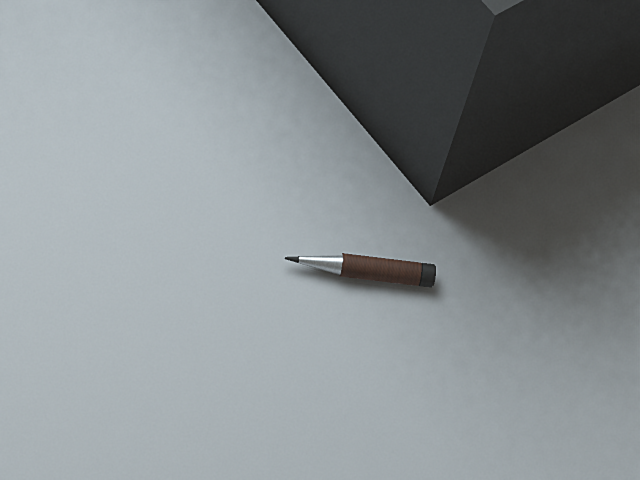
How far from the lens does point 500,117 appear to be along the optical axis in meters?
1.289

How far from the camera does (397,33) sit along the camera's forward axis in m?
1.259

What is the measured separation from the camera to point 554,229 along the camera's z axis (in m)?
1.341

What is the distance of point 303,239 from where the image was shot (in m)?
1.309

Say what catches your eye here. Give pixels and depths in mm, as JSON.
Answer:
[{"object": "marker", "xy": [372, 268], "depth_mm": 1286}]

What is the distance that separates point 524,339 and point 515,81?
17.7cm

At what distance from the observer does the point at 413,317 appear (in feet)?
4.227

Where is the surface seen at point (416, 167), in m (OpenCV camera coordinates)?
(0.068, -0.051, 1.326)

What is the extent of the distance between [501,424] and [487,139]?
199 mm

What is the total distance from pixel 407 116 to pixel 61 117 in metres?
0.245

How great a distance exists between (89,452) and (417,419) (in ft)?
0.711

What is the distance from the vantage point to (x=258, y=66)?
54.35 inches

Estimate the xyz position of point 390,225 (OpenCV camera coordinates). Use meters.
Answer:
(0.049, -0.010, 1.324)

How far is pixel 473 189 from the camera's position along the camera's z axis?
1349 mm

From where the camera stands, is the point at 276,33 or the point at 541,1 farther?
the point at 276,33

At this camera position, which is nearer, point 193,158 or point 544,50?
point 544,50

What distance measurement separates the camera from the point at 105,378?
48.58 inches

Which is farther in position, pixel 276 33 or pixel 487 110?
pixel 276 33
